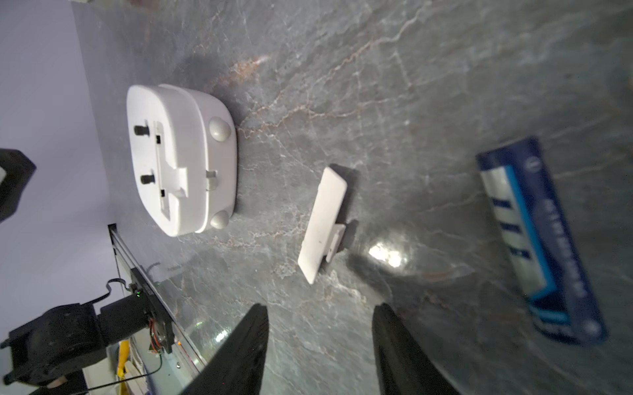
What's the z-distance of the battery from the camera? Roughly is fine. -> 55 millimeters
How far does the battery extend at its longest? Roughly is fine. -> 49 millimeters
